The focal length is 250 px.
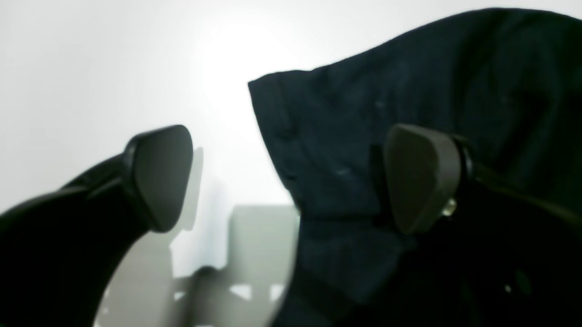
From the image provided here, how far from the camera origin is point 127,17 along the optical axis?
0.154 m

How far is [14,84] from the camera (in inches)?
5.93

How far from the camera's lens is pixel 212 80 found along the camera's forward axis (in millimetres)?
142

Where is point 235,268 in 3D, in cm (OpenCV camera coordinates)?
(-3.1, 5.2, 12.4)

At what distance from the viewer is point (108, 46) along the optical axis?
0.151 meters

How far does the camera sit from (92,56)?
0.151 meters

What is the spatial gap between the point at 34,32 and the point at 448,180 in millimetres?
247

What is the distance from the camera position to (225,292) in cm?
12.3

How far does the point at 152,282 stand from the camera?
0.127 m

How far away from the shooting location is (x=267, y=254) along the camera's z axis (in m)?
0.124

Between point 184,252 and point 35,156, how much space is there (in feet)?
0.356

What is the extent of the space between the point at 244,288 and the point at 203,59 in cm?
12.9

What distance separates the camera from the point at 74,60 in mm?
151

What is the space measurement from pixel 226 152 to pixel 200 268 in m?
0.062

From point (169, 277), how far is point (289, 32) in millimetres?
149

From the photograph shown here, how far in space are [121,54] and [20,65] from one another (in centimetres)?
6.9

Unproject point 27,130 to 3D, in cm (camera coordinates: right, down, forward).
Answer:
(-16.1, -2.2, 14.5)

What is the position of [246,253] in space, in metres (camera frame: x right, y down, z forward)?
(-0.025, 0.044, 0.125)
